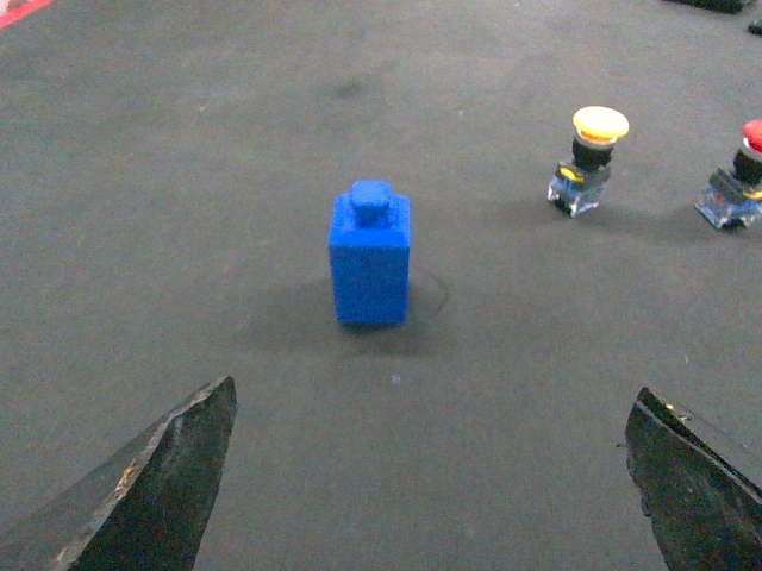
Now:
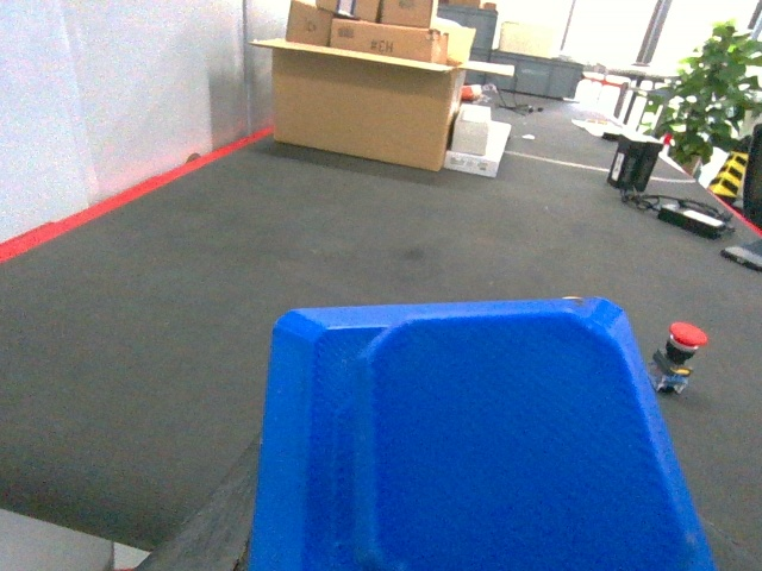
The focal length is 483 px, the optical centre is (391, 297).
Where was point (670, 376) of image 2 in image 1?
[740, 204]
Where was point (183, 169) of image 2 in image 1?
[1, 21]
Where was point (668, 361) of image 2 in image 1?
[738, 182]
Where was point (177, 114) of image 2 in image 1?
out of view
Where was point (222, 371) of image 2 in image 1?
[62, 319]
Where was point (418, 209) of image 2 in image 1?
[346, 31]
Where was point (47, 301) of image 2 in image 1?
out of view
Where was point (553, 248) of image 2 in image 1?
[534, 54]
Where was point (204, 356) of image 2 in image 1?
[32, 299]
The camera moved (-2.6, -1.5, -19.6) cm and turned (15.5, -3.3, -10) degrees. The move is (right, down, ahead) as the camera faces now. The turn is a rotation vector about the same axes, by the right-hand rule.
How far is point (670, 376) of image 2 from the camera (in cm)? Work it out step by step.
Match in image 1: (740, 204)
Lens distortion: small
Corrected for the turn = (740, 204) rotated by (-15.5, 3.3, 10) degrees = (785, 401)
Parallax in x = 785 − 670 = 115 px
Pixels from centre = 785 − 391 = 394 px
Depth = (focal length × move right − pixels from centre × move ahead) / parallax = (483 × (-2.6) − 394 × (-19.6)) / 115 = (-1255.8 − (-7722.4)) / 115 = 6466.6 / 115 = 56.2 cm
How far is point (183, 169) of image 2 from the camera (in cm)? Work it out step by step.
Match in image 1: (1, 21)
Lens distortion: small
Corrected for the turn = (1, 21) rotated by (-15.5, 3.3, 10) degrees = (121, 131)
Parallax in x = 121 − 183 = -62 px
Pixels from centre = 121 − 391 = -270 px
Depth = (focal length × move right − pixels from centre × move ahead) / parallax = (483 × (-2.6) − (-270) × (-19.6)) / (-62) = (-1255.8 − 5292) / (-62) = -6547.8 / (-62) = 105.6 cm
